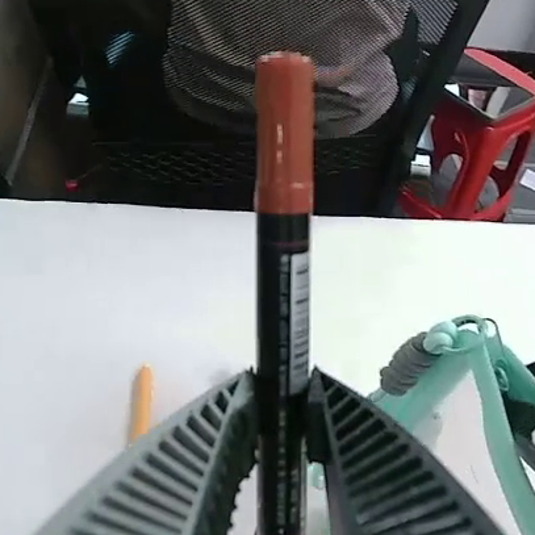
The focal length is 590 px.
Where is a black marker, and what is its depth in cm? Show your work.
Position in the image: (284, 263)
Opposite edges: (257, 321), (310, 322)
Span in pixels = √((310 - 257)² + (322 - 321)²) = 53 px
Real span ≈ 1.1 cm
Distance = focal length × real span / span in pixels = 590 × 1.1 / 53 = 12.2 cm
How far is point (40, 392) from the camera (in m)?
0.453
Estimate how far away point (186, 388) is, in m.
0.462
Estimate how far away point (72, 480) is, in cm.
41.0
